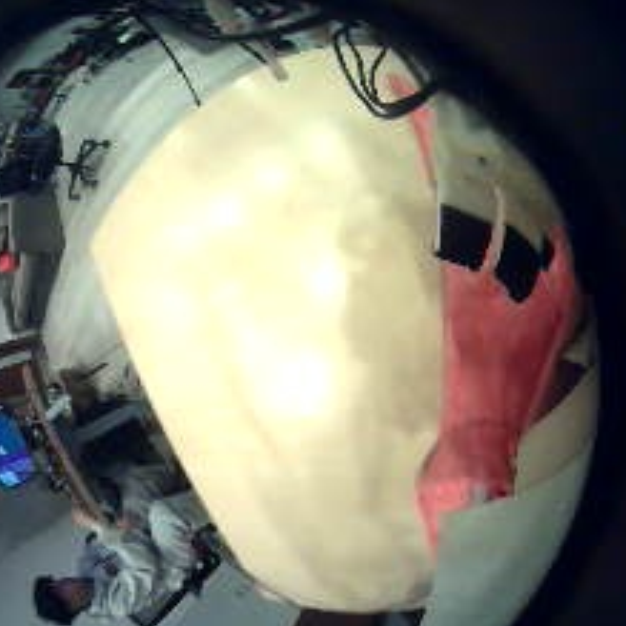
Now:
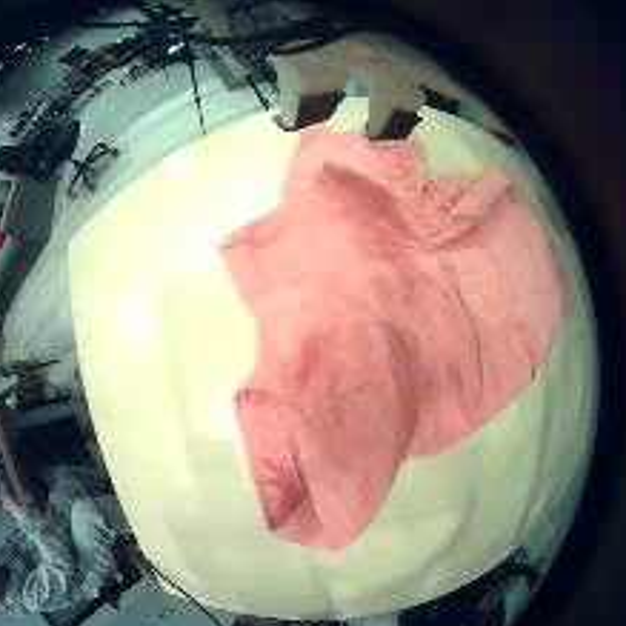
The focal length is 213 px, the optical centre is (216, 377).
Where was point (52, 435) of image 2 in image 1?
[116, 440]
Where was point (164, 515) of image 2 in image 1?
[277, 545]
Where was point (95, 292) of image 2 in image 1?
[150, 302]
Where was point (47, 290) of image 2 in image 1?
[77, 294]
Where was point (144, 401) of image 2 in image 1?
[253, 439]
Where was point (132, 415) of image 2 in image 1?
[236, 454]
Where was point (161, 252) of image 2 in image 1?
[249, 232]
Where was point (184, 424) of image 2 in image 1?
[315, 466]
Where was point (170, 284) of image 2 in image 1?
[277, 280]
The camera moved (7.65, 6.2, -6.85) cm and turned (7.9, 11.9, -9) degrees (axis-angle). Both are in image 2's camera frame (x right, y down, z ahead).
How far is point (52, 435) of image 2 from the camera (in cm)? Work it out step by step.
Same point in image 1: (116, 440)
Lens distortion: too large to triangulate
Depth ≈ 141.1 cm
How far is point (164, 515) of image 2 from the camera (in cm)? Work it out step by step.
Same point in image 1: (277, 545)
Lens distortion: too large to triangulate
Depth ≈ 28.7 cm
